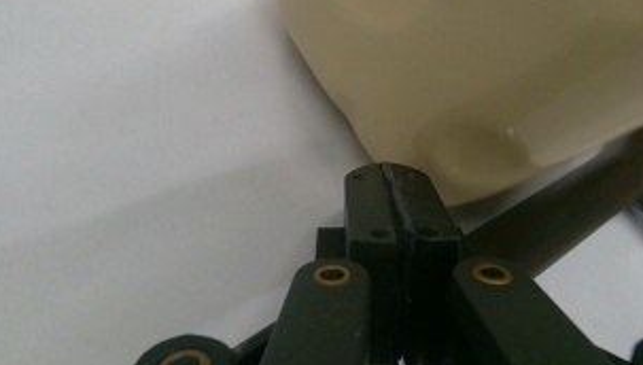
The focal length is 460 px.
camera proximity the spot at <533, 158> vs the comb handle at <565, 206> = The spot at <533, 158>.
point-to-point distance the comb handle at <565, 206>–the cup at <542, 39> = 74 mm.
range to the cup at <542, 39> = 69 mm.
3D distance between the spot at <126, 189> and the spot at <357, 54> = 59 mm.
